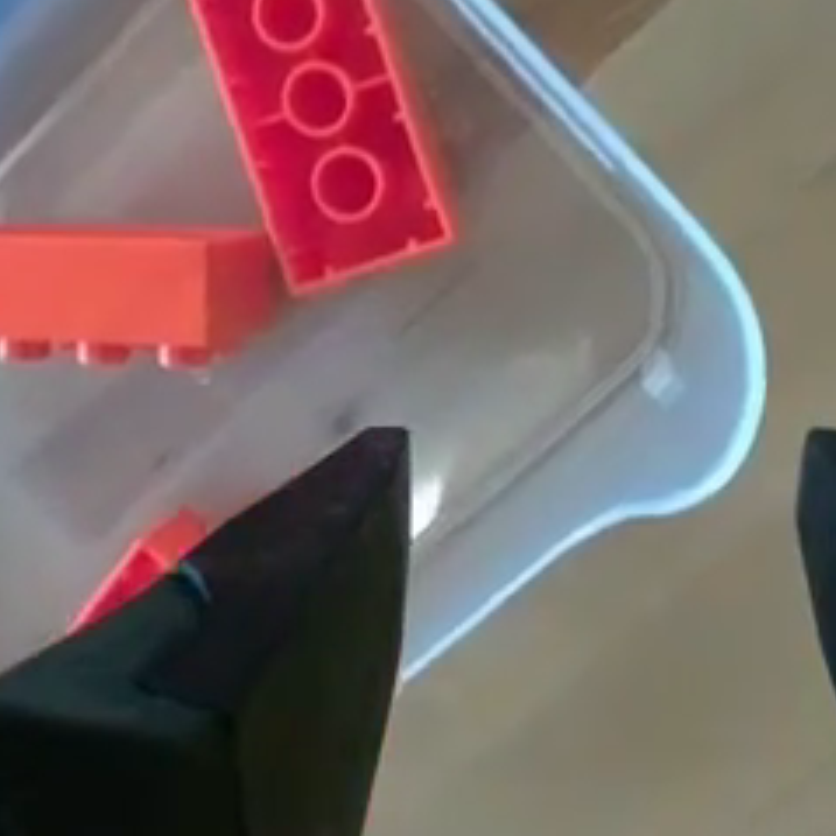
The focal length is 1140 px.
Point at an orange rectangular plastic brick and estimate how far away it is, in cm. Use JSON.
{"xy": [106, 295], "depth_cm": 20.1}
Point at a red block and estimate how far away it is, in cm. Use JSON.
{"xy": [323, 106], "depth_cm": 20.8}
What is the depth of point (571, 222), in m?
0.223
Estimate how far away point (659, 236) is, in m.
0.221
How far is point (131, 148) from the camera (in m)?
0.233
